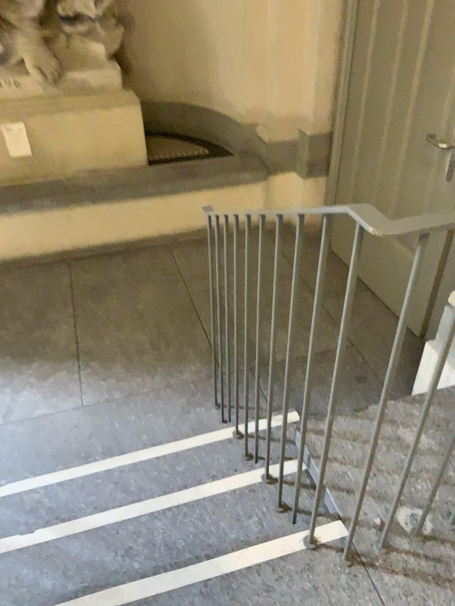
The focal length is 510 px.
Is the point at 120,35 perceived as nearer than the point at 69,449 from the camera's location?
No

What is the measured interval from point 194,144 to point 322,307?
5.85 feet

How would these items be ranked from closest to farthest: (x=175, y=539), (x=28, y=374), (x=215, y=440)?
(x=175, y=539) → (x=215, y=440) → (x=28, y=374)

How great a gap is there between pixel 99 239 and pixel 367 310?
1.89 m

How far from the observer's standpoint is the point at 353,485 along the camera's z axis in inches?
60.2

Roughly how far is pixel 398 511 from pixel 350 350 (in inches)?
49.2

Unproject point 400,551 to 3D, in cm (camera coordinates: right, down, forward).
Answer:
(46, 67, 136)

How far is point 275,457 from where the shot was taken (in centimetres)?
191

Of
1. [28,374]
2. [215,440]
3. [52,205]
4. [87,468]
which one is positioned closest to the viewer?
[87,468]

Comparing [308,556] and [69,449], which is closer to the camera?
[308,556]

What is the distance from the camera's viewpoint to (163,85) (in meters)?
4.03

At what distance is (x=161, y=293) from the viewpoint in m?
3.19

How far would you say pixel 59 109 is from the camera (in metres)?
3.22

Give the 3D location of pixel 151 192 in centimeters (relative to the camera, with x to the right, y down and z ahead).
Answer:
(-52, -74, 340)

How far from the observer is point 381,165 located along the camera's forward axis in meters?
2.80

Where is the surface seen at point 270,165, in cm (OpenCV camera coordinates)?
(30, -98, 364)

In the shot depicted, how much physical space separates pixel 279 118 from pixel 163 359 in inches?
74.9

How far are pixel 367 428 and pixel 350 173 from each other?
187cm

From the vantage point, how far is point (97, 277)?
3.36 metres

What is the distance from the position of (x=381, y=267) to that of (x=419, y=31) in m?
1.29

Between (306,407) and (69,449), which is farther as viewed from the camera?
(69,449)

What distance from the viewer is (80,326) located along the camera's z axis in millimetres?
2932

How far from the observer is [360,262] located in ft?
10.2
